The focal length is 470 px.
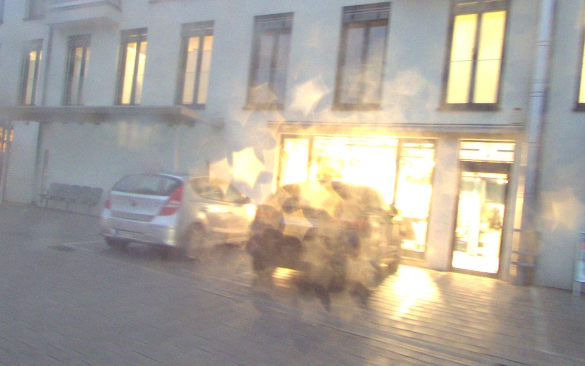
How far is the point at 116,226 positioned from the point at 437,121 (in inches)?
277

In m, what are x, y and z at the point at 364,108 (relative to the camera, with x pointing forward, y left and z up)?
(11.42, -1.70, 1.70)

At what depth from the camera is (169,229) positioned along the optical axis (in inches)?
294

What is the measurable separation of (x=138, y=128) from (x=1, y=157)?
7109 millimetres

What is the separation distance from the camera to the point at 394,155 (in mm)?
13444

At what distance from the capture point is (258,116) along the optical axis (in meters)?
12.5

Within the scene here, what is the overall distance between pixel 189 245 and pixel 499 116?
6.83m

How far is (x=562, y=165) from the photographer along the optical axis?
9.51 meters

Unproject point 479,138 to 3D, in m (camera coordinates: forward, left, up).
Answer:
(10.18, -3.91, 0.89)

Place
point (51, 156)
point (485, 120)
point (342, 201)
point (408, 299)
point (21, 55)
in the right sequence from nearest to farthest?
point (342, 201) < point (408, 299) < point (485, 120) < point (51, 156) < point (21, 55)

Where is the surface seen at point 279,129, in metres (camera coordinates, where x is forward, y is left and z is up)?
(12.21, 0.35, 1.31)

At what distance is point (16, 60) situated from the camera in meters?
17.2

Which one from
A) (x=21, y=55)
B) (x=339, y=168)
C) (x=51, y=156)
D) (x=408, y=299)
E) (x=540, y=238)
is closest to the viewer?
(x=408, y=299)

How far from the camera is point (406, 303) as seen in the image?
6422mm

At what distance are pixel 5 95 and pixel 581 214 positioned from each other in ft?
61.1

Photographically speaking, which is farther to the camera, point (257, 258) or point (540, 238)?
point (540, 238)

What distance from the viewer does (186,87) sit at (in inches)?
550

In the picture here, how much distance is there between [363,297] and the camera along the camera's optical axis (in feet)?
21.4

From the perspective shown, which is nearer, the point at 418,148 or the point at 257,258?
the point at 257,258

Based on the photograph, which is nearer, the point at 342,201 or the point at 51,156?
the point at 342,201

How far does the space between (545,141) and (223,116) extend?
7708 millimetres

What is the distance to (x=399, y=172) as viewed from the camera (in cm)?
1103

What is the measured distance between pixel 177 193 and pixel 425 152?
740 centimetres
